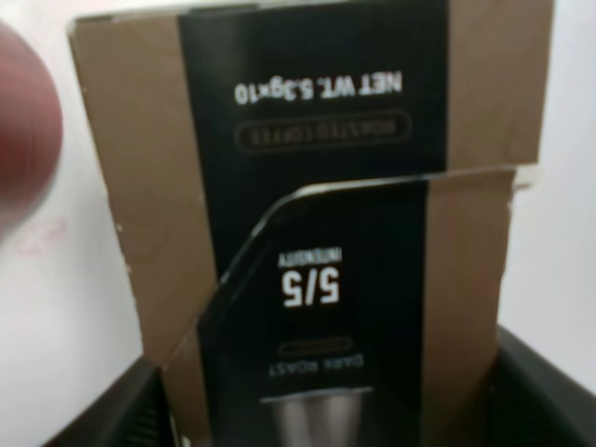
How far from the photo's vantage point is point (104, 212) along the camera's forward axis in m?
0.151

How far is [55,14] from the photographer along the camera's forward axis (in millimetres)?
148

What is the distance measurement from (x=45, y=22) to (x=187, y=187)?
0.097 meters

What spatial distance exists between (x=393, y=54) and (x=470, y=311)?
4.2 cm

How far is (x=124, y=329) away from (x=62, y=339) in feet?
0.055

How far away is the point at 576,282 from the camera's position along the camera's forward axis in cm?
15.5

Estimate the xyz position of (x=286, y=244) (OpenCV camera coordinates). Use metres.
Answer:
(-0.001, 0.003, 0.083)

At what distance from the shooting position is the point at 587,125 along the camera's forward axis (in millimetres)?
152

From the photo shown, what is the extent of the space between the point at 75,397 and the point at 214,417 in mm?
77

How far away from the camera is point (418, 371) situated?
0.307 feet

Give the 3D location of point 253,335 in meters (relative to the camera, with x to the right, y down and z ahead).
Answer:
(-0.007, 0.018, 0.088)

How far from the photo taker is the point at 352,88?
2.97 inches

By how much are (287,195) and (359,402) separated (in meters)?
0.039

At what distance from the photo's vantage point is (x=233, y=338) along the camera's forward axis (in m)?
0.088

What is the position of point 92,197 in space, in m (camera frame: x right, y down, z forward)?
(-0.054, -0.006, 0.150)

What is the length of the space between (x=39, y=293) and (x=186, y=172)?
95 millimetres

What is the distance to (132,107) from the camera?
0.074 metres

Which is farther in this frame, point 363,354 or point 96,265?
point 96,265

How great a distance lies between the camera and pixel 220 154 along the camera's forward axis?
0.077m

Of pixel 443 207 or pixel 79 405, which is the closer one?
pixel 443 207

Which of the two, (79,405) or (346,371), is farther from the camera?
(79,405)
